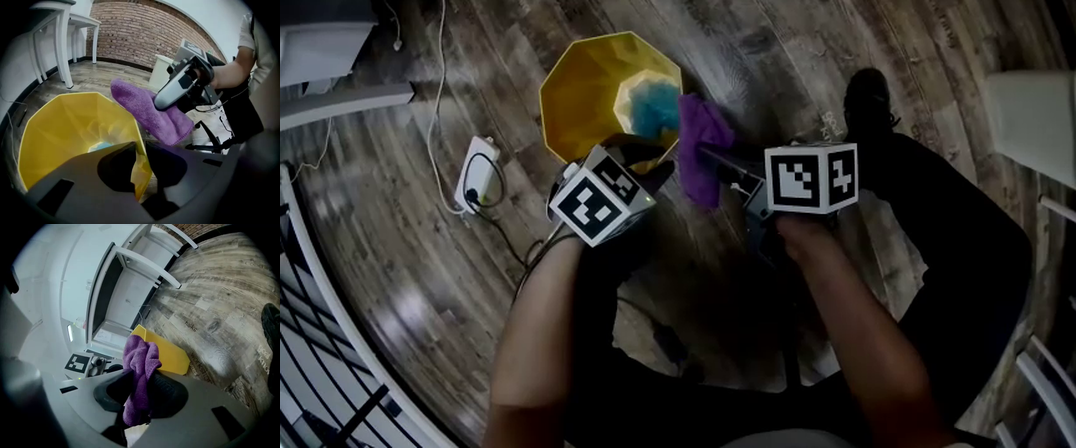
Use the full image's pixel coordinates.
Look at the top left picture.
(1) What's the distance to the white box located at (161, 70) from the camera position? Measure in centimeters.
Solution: around 73.4 centimeters
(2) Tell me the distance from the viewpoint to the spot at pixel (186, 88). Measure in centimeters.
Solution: around 9.0 centimeters
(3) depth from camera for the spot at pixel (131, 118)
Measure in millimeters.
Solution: around 109 millimeters
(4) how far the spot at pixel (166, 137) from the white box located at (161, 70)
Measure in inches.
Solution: around 34.2 inches
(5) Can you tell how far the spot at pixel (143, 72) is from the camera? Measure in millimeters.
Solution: around 1161 millimeters
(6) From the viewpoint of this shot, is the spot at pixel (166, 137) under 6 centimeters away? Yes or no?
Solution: no
